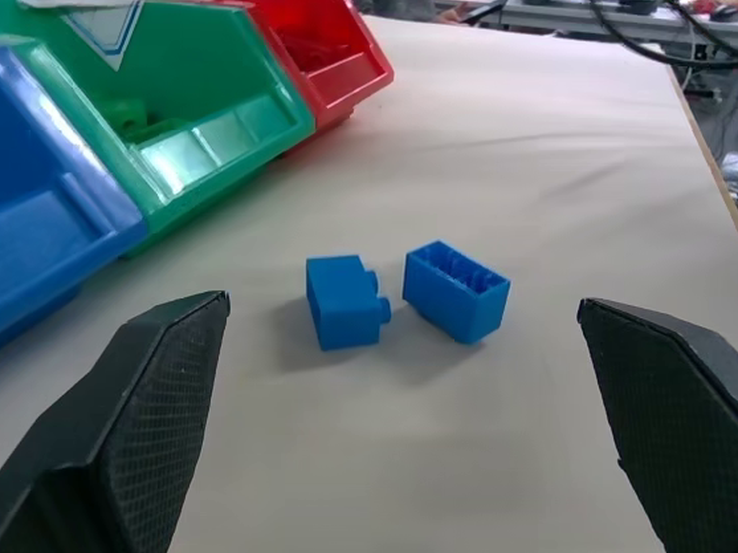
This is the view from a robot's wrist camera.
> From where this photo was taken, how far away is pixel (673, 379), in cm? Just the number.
7.2
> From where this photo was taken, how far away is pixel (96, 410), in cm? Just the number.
6.1
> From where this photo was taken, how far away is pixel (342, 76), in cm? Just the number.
30.8
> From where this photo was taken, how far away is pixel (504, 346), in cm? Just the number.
17.6
